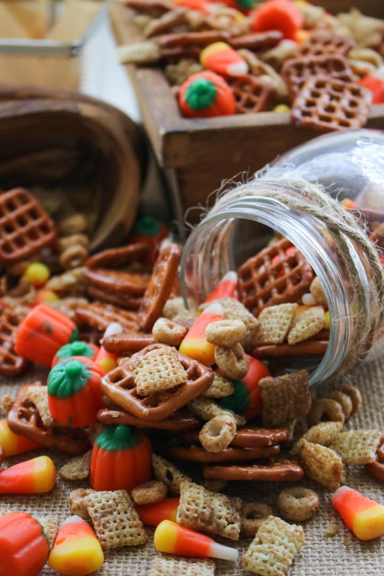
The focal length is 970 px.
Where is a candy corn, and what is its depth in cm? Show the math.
Location: (189, 542)
Edges: (154, 533), (238, 556)
Span in pixels = sqrt((238 - 154)^2 + (556 - 533)^2) = 87 px
Actual span: about 2.3 cm
Distance from the camera = focal length * actual span / span in pixels = 970 * 2.3 / 87 = 25.6 cm
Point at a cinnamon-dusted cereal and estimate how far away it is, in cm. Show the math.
Location: (209, 511)
Edges: (180, 497), (240, 525)
Span in pixels = sqrt((240 - 180)^2 + (525 - 497)^2) = 66 px
Actual span: about 1.8 cm
Distance from the camera = focal length * actual span / span in pixels = 970 * 1.8 / 66 = 26.5 cm
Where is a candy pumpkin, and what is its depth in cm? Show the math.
Location: (74, 391)
Edges: (73, 427), (77, 356)
Span in pixels = sqrt((77 - 73)^2 + (427 - 356)^2) = 71 px
Actual span: about 2.1 cm
Distance from the camera = focal length * actual span / span in pixels = 970 * 2.1 / 71 = 28.7 cm
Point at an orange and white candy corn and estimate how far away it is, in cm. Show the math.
Location: (198, 336)
Edges: (194, 358), (214, 302)
Span in pixels = sqrt((214 - 194)^2 + (358 - 302)^2) = 59 px
Actual span: about 1.8 cm
Distance from the camera = focal length * actual span / span in pixels = 970 * 1.8 / 59 = 29.6 cm
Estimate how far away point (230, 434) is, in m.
0.27
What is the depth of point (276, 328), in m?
0.30
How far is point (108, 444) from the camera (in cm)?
27.9
